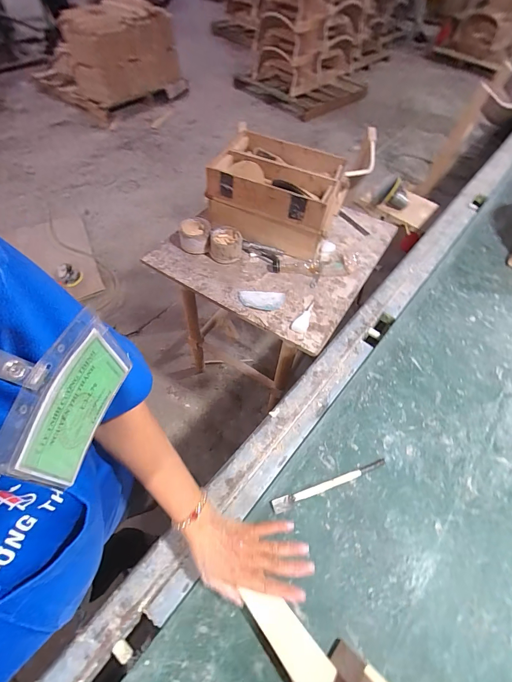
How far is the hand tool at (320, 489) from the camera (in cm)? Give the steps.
Opposite edges: (271, 507), (384, 463)
Actual size parallel to the image plane ≈ 20.1 cm
Size in the image = √((384 - 271)² + (507 - 463)²) = 121 px
Focal length ≈ 320 px
Distance from the camera = focal length × actual size / size in the image = 320 × 20.1 / 121 = 53.2 cm
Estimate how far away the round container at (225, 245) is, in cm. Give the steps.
Opposite edges: (225, 226), (225, 264)
Actual size parallel to the image plane ≈ 10.0 cm
Size in the image = 264 - 226 = 38 px
Distance from the camera = focal length × actual size / size in the image = 320 × 10.0 / 38 = 84.2 cm
